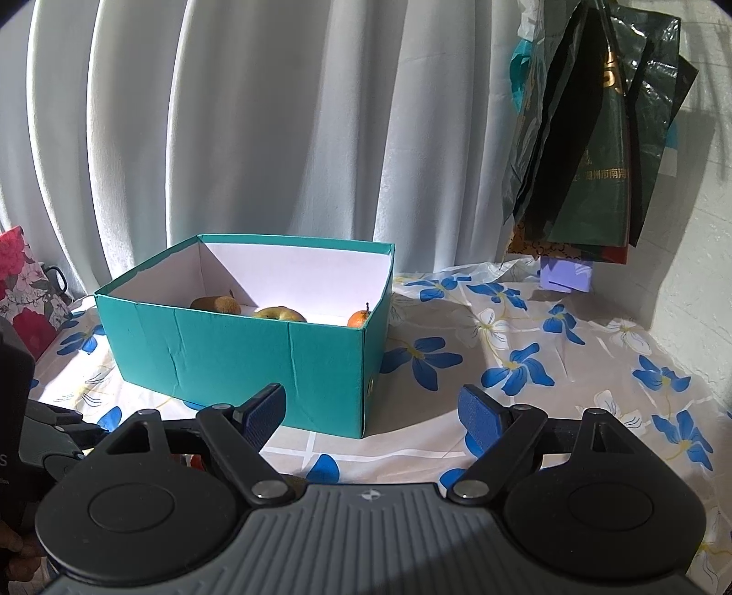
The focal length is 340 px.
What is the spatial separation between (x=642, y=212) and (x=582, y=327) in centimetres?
21.4

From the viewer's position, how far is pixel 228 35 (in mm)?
340

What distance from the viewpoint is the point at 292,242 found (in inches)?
16.66

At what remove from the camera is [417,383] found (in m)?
0.34

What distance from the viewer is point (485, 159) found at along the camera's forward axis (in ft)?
1.69

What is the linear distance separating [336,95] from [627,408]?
569 millimetres

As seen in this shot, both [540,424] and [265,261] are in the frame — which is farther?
[265,261]

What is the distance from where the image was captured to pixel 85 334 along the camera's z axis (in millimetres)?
383

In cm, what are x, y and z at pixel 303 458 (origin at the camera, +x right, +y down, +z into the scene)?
(-5.4, 12.2, 25.4)

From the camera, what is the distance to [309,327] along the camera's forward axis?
0.758 ft

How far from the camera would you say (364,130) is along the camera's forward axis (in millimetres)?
476

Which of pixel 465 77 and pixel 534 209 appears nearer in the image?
pixel 534 209

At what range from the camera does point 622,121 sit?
0.25 metres

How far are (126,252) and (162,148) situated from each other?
17.7cm

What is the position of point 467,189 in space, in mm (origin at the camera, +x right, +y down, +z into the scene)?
(166, -202, 542)

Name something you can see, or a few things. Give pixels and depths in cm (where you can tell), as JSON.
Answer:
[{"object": "teal box", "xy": [237, 353], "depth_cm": 25.2}, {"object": "red flowered cushion", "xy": [23, 292]}, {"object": "kiwi", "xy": [215, 304]}, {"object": "orange", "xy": [359, 318]}, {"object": "yellow apple", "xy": [279, 314]}]

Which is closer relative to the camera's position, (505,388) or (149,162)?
(505,388)

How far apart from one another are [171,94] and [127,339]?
0.35 m
